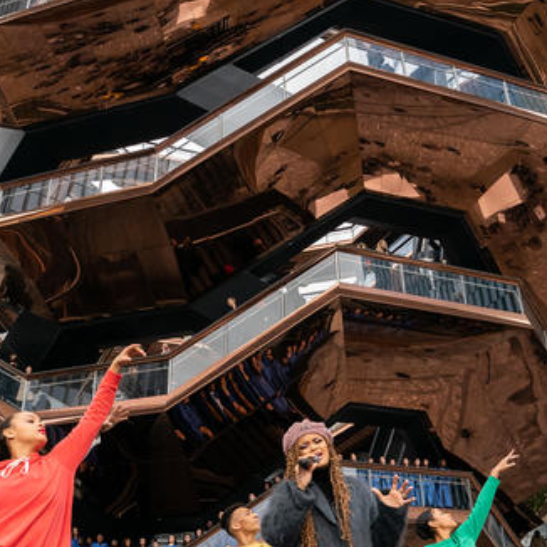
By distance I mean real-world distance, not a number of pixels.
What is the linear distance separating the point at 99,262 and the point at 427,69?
844 centimetres

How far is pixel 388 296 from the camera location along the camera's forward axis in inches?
567

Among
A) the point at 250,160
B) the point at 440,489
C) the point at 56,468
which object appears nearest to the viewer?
the point at 56,468

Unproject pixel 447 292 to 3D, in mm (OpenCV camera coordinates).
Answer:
(3383, 403, 15030)

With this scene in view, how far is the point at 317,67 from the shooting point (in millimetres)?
15795

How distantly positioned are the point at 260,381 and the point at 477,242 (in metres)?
6.77

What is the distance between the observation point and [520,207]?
17.7 m

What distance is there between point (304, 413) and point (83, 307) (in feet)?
22.3

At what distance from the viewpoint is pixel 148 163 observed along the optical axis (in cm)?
1680

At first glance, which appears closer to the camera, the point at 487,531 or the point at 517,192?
the point at 487,531

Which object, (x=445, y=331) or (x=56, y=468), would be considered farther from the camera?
(x=445, y=331)

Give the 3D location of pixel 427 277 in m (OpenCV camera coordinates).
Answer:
(3.00, 0.11, 15.09)

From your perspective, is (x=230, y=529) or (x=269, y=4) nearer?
(x=230, y=529)

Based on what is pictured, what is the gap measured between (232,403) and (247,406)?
1.13ft

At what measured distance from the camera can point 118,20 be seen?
18458mm

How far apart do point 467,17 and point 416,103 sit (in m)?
4.49

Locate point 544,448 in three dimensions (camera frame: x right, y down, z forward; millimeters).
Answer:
(6153, 3994, 17153)

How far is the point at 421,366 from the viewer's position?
15.5 m

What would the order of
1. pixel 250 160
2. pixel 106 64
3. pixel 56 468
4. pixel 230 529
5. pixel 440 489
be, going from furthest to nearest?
pixel 106 64, pixel 250 160, pixel 440 489, pixel 230 529, pixel 56 468

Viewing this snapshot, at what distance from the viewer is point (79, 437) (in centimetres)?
382

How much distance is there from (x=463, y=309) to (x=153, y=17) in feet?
32.8

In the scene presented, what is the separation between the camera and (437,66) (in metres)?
16.3

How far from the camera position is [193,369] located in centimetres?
1488
